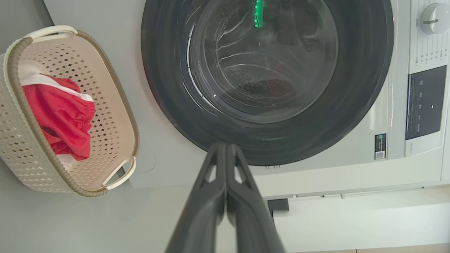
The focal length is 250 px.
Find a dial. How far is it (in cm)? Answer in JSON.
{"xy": [439, 14], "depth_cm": 44.0}
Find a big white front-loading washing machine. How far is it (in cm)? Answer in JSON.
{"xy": [272, 34], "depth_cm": 48.6}
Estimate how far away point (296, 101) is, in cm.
51.6
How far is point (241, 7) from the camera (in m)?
0.47
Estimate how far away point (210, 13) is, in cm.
47.4
